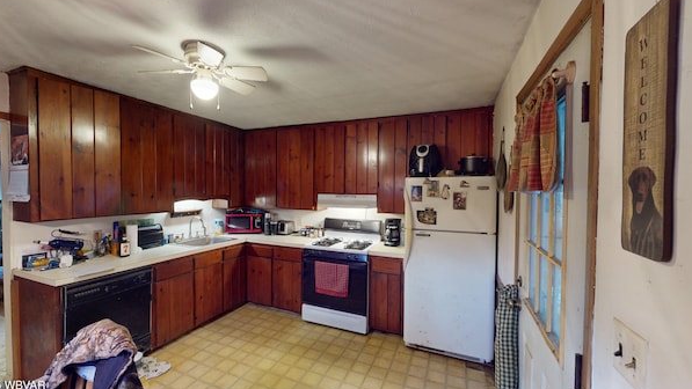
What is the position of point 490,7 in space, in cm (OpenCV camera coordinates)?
(65, -85, 138)

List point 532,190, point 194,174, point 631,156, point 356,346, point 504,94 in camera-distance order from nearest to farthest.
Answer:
point 631,156 → point 532,190 → point 504,94 → point 356,346 → point 194,174

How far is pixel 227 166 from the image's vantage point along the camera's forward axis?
12.7 feet

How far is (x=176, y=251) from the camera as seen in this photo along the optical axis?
288 centimetres

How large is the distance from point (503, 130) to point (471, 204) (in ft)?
2.14

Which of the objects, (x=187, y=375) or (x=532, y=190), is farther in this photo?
(x=187, y=375)

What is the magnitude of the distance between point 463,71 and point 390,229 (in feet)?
5.69

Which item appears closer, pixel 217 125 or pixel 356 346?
pixel 356 346

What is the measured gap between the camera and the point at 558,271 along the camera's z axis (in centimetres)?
121

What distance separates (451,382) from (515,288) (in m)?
1.11

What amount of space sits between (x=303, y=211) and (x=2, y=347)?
3166 millimetres

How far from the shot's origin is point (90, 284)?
7.11ft

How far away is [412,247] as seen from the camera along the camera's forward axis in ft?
9.12

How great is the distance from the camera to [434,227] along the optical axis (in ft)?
8.90

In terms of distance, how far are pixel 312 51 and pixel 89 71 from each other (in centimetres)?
167

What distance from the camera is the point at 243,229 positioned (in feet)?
12.9

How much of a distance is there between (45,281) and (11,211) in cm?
66

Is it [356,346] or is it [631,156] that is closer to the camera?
[631,156]

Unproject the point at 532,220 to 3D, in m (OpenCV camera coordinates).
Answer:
(0.98, 0.14, 1.60)

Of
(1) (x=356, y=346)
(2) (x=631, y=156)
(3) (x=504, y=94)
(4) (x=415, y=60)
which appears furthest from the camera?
(1) (x=356, y=346)

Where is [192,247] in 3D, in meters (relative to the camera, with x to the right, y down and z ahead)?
(-1.61, 0.56, 3.07)

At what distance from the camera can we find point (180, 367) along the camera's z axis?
2.43 m

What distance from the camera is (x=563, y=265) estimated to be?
3.55 ft
